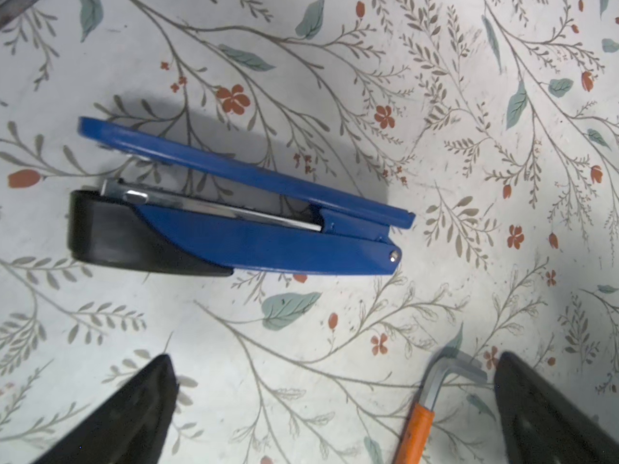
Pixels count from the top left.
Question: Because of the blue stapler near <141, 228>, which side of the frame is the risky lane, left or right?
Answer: left

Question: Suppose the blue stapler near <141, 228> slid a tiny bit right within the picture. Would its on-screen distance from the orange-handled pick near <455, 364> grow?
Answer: no

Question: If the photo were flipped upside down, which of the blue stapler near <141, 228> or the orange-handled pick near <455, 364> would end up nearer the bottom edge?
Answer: the blue stapler

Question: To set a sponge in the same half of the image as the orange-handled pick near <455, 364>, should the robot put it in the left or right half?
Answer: right

